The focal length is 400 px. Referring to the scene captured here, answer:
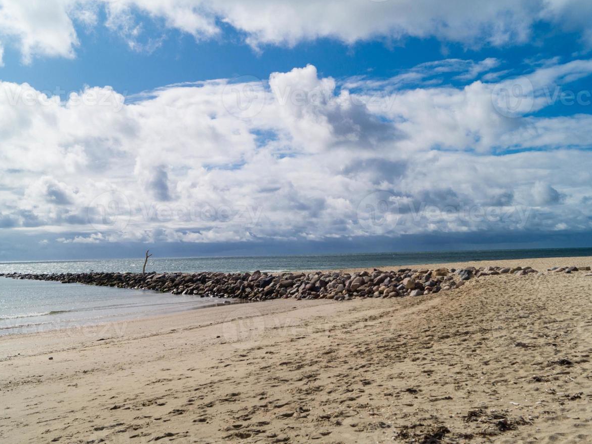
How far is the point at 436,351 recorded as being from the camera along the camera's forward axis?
26.8 ft

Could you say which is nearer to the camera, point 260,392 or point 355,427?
point 355,427

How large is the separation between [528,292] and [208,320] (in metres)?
12.0

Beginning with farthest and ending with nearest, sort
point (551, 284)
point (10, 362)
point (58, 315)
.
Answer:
1. point (58, 315)
2. point (551, 284)
3. point (10, 362)

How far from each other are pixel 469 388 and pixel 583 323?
519cm

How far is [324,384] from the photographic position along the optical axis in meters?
6.64

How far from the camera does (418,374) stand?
6798mm

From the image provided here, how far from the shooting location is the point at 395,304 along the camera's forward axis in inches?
638

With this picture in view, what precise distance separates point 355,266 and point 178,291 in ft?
97.8

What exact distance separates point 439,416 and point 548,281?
14.0 metres

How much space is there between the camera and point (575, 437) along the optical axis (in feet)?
15.0

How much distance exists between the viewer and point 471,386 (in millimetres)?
6154

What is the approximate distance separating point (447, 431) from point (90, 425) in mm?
4914

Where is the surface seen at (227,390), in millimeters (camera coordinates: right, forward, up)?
(-1180, 6694, -2881)

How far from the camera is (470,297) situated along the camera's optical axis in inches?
568

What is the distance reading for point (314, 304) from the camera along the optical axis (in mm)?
19691

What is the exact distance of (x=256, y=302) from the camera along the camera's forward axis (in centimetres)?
2328

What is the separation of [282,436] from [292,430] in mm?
173

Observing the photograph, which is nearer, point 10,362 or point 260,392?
point 260,392

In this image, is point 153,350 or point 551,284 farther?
point 551,284

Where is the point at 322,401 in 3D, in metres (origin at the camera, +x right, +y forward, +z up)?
(0.39, 5.91, -2.69)

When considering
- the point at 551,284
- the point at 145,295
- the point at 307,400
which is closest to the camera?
the point at 307,400

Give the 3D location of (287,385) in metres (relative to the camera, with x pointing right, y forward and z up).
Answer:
(-0.15, 6.71, -2.78)
